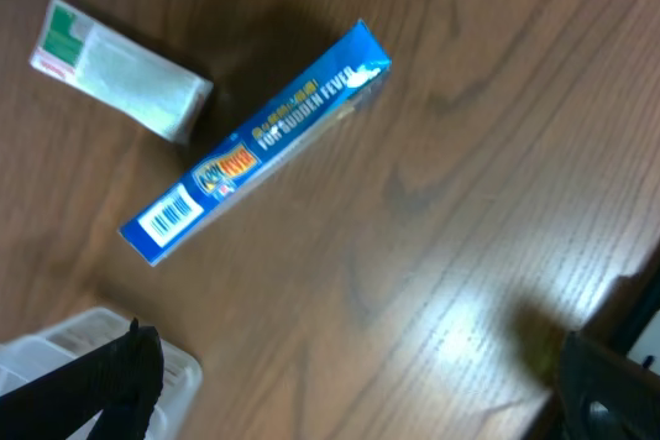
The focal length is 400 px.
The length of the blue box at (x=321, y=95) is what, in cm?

16.6

